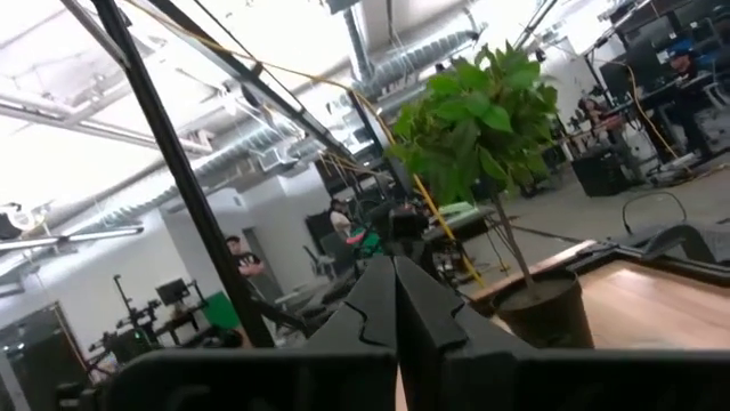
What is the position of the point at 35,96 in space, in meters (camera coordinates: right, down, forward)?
(-2.307, -0.797, 2.598)

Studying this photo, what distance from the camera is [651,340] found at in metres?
0.448

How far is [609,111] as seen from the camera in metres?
4.118

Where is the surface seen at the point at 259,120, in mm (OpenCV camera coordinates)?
(-1212, -1051, 4390)

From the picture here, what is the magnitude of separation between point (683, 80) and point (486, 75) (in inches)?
187.79

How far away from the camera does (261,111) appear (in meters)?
4.251

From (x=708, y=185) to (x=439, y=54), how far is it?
10.042 feet

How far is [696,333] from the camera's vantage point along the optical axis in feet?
1.405

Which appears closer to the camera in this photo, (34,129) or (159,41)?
(159,41)

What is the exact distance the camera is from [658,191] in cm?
357.5

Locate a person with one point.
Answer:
(242, 272)

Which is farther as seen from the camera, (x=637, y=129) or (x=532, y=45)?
(x=532, y=45)

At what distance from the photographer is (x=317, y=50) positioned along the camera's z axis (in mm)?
3747

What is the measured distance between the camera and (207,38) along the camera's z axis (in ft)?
6.124

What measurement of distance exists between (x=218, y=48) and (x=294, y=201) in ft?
10.184

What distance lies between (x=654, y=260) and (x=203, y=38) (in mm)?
2014

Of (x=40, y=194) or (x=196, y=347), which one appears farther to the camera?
(x=40, y=194)

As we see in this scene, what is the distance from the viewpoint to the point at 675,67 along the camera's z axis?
3846mm
